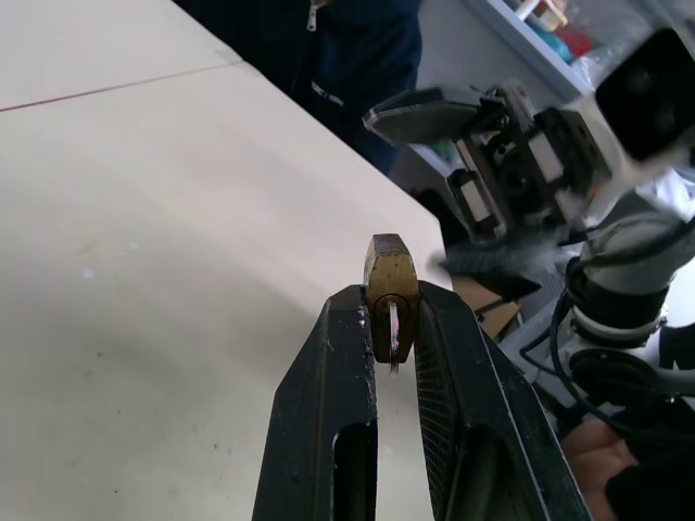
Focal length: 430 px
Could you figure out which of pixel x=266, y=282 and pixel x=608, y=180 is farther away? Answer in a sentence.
Depth comparison of pixel x=266, y=282 and pixel x=608, y=180: the farther is pixel x=266, y=282.
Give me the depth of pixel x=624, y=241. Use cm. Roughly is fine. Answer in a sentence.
Looking through the camera, pixel x=624, y=241 is about 25 cm away.
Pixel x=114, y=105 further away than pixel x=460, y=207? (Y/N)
Y
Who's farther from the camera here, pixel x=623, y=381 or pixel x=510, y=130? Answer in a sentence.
Of pixel x=623, y=381 and pixel x=510, y=130, the one sitting further away is pixel x=623, y=381.
